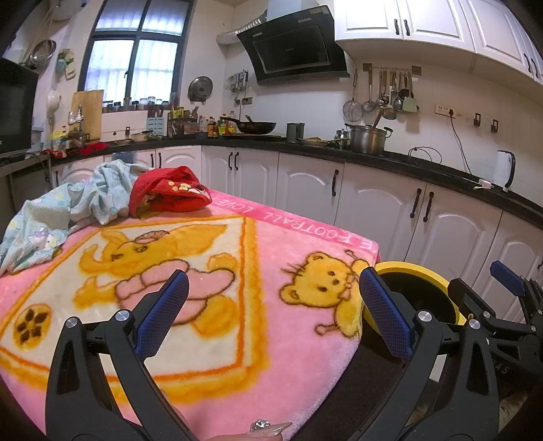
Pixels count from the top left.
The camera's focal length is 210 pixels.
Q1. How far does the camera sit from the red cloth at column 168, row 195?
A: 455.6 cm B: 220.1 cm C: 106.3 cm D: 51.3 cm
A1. D

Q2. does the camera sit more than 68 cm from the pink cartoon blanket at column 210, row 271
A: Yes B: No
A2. B

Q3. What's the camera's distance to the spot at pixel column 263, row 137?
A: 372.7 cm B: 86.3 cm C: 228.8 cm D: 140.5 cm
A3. D

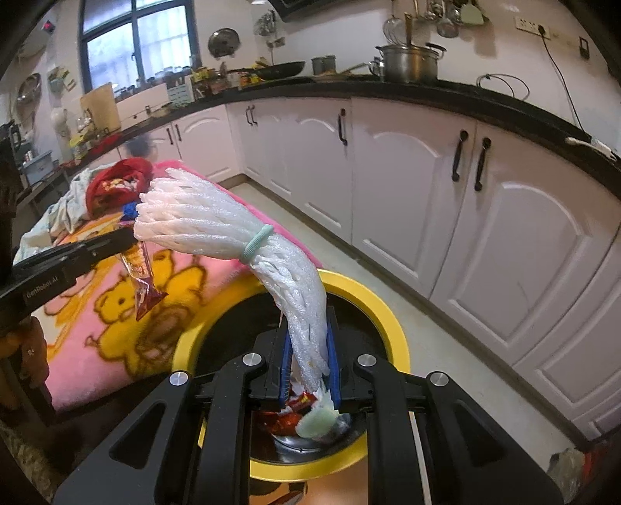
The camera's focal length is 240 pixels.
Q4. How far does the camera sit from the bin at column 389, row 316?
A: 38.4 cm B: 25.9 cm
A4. B

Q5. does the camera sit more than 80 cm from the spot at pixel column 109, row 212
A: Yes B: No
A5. B

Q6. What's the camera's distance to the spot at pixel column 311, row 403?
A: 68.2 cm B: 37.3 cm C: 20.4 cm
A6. B

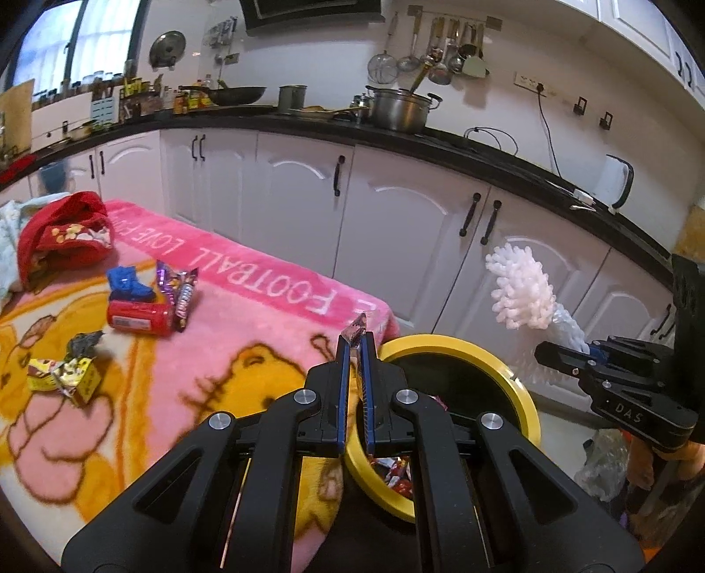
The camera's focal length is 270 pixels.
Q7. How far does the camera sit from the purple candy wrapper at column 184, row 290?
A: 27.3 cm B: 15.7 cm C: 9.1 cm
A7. A

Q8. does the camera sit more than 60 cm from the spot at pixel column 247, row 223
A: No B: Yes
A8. B

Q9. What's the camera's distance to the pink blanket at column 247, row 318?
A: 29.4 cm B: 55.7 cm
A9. A

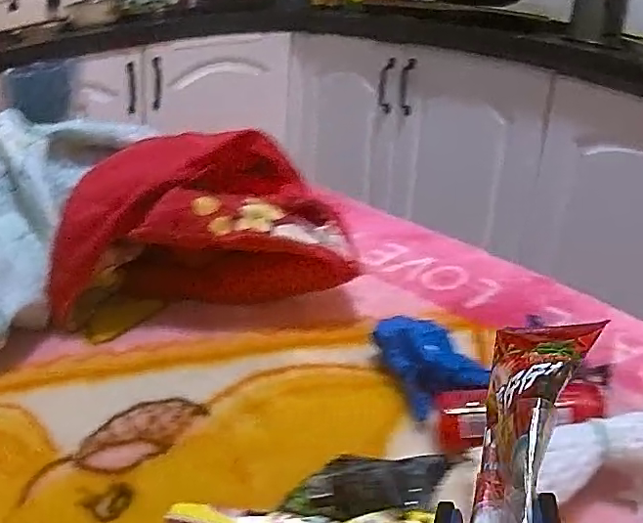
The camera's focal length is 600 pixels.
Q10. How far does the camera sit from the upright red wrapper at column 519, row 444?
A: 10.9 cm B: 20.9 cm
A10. A

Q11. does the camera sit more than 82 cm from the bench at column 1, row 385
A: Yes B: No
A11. B

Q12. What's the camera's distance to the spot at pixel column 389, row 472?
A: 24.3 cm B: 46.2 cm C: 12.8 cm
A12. A

